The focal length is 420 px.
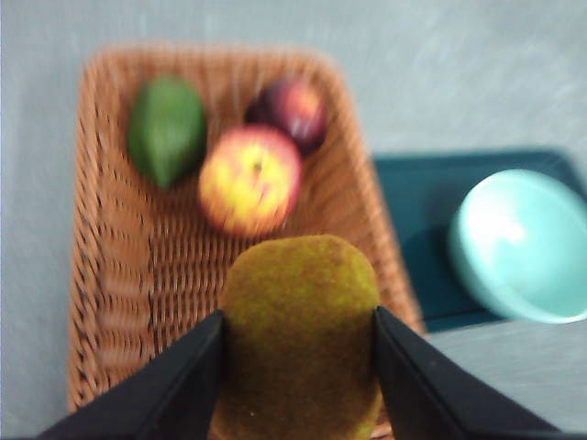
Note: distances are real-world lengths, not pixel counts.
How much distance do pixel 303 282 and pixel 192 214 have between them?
22.9 cm

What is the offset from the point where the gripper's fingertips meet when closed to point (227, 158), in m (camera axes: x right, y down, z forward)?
(-0.048, -0.070, 0.146)

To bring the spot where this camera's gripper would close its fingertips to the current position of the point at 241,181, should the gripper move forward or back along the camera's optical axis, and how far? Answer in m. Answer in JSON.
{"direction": "forward", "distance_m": 0.142}

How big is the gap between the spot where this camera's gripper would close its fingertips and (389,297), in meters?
0.160

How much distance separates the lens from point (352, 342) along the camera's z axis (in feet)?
0.347

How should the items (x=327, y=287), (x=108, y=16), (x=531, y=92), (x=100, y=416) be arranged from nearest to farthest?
1. (x=100, y=416)
2. (x=327, y=287)
3. (x=108, y=16)
4. (x=531, y=92)

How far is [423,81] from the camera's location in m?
0.459

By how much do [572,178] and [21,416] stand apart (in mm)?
518

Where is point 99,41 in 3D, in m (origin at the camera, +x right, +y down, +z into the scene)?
(-0.185, -0.165, 0.386)

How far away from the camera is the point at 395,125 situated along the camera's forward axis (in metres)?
0.421

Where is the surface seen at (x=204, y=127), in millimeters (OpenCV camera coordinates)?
(-71, -68, 305)

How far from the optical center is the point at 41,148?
1.077ft

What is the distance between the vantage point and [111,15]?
1.322ft

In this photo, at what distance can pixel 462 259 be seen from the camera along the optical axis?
33.0cm

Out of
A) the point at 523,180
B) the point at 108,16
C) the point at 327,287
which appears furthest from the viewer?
the point at 108,16

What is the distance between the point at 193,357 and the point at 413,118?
39.0 cm

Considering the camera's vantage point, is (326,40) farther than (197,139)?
Yes

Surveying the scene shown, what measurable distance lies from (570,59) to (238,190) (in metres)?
0.510

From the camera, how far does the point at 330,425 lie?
10.5cm

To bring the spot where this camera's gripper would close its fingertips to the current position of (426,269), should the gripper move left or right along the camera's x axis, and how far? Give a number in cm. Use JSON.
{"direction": "right", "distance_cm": 10.6}

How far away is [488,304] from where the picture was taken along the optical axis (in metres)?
0.339

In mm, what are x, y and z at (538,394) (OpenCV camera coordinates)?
(188, 138, 330)

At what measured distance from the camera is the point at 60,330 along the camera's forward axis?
27.6cm

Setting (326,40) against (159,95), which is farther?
(326,40)

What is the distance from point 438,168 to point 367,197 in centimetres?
14.3

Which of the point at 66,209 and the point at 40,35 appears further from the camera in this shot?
the point at 40,35

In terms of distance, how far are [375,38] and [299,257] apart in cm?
42.8
